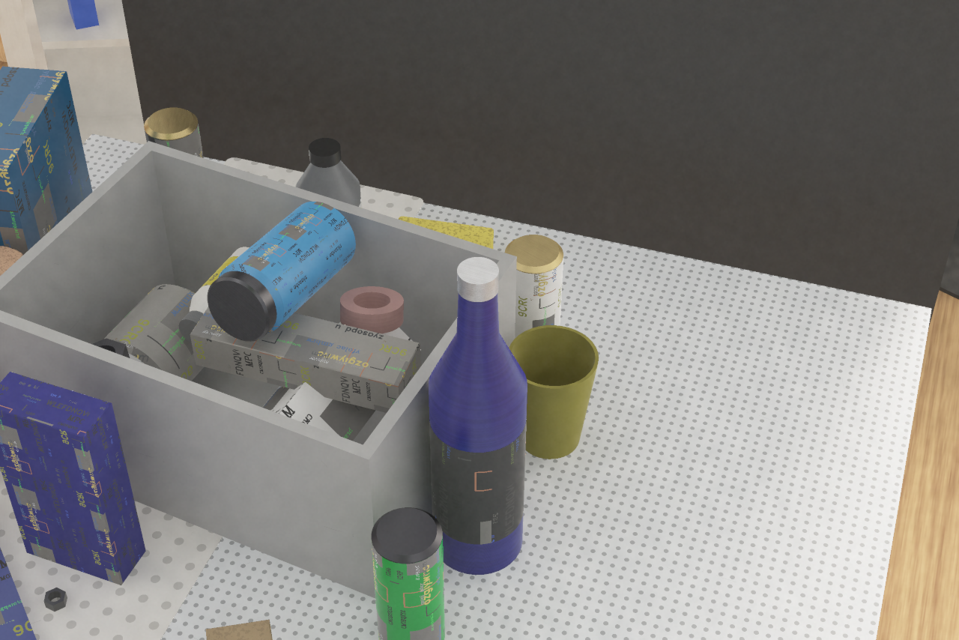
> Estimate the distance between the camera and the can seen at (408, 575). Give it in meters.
1.13 metres
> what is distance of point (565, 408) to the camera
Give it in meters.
1.31 metres
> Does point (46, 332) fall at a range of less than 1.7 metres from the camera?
yes
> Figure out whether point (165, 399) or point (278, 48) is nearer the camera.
point (165, 399)
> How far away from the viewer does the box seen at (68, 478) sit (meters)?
1.18 metres
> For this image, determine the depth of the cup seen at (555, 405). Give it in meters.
1.31 metres
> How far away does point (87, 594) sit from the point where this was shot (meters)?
1.25 metres
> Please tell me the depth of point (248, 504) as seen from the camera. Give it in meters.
1.25 metres
